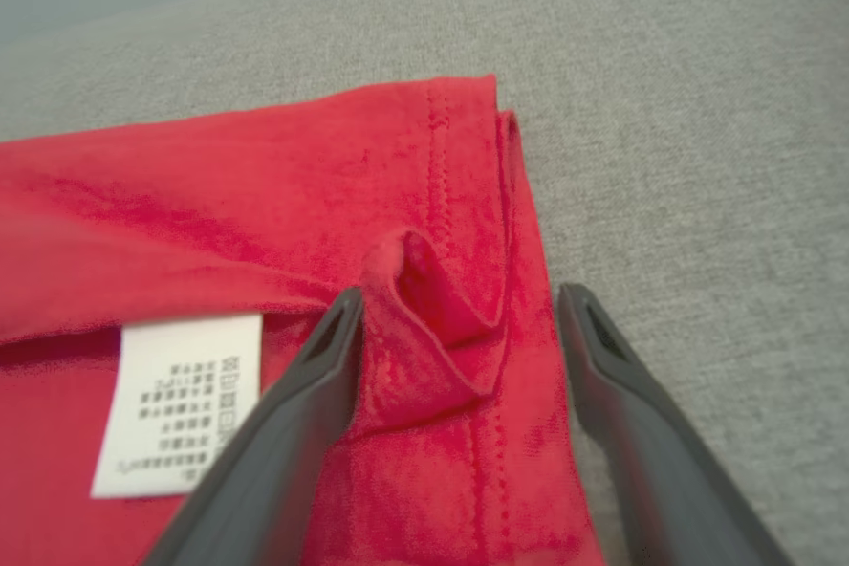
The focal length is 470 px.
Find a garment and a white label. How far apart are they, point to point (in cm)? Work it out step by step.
Garment: at (168, 206), depth ≈ 11.8 cm
White label: at (179, 402), depth ≈ 8.8 cm
Difference across the image ≈ 4.4 cm
Depth difference = 11.8 − 8.8 = 3.0 cm
Straight-line distance = √(difference across the image² + depth difference²) = √(4.4² + 3.0²) = 5.3 cm
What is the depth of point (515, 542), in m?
0.07
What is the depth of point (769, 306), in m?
0.09
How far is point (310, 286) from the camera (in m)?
0.10
